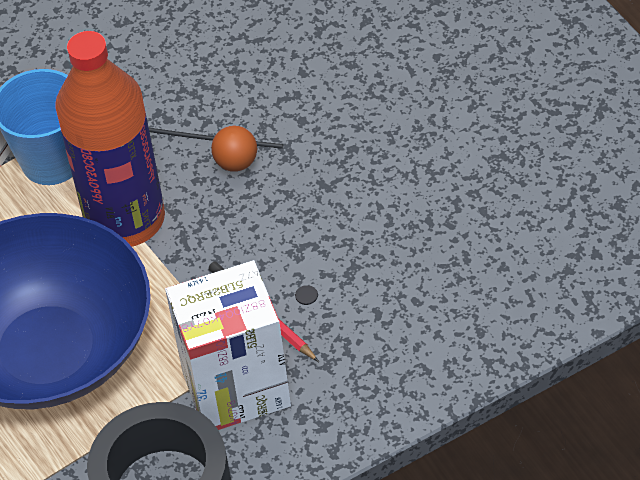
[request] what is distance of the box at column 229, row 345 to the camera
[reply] 1.57 m
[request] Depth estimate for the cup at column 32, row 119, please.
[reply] 1.82 m
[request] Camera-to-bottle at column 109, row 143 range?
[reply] 1.66 m
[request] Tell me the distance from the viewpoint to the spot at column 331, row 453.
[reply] 1.64 m
